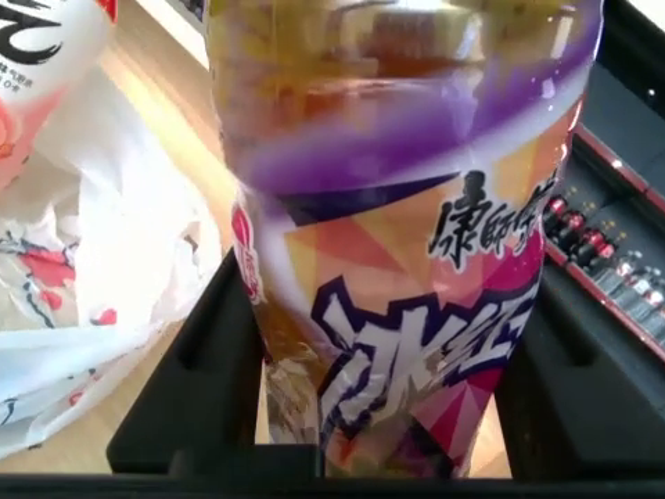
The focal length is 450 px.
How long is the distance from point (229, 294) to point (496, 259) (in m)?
0.054

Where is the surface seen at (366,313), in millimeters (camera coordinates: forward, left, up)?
(73, -5, -10)

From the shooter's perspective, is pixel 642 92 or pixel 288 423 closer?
pixel 288 423

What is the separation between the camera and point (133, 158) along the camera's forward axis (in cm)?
36.9

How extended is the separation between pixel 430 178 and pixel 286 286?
0.029 m

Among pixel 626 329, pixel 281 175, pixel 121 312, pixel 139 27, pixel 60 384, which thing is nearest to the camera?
pixel 281 175

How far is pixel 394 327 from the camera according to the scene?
0.242ft

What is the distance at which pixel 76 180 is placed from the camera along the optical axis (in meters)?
0.356

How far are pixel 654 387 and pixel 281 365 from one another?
1967 millimetres

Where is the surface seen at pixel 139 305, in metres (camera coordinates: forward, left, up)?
(0.284, 0.119, -0.035)

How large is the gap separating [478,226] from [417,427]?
4.4 cm

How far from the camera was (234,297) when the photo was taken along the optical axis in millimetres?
95

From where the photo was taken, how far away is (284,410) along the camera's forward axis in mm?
98

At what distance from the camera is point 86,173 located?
1.174 feet

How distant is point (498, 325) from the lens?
0.258 ft

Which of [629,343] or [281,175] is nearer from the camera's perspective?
[281,175]

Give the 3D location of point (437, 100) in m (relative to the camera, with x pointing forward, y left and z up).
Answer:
(0.056, -0.013, 0.018)

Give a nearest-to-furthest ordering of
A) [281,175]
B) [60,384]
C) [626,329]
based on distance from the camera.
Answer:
[281,175]
[60,384]
[626,329]

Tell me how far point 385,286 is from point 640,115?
3291 mm

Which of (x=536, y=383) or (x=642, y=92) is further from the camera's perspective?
(x=642, y=92)

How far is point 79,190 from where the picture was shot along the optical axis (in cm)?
35.4

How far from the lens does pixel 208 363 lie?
3.12 inches

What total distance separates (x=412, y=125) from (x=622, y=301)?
1.813 m
